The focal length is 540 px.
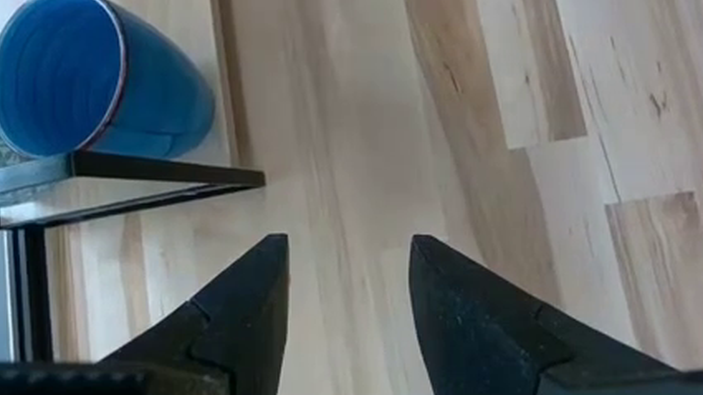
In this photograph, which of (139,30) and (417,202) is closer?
(139,30)

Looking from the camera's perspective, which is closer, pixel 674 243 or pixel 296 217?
pixel 674 243

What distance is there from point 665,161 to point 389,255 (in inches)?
6.39

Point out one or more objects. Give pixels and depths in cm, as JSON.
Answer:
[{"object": "plain blue mug", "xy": [95, 76], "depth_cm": 29.7}]

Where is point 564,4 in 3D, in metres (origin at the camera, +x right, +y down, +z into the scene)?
(0.126, -0.115, 0.321)

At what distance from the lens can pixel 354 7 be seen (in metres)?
0.356

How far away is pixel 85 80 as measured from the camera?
0.294m

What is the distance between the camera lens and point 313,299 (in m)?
0.355

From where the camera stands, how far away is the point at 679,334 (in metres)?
0.299

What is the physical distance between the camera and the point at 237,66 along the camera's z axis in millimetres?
378

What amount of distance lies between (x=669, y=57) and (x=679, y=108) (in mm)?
29

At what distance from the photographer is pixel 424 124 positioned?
0.340 m

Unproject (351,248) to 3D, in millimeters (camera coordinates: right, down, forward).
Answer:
(-1, 33, 349)

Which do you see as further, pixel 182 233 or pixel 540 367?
pixel 182 233

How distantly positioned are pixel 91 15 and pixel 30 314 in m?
0.263

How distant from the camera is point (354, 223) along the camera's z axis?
0.349 metres

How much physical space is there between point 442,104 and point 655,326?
0.553 ft

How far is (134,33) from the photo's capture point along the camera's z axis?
243 millimetres
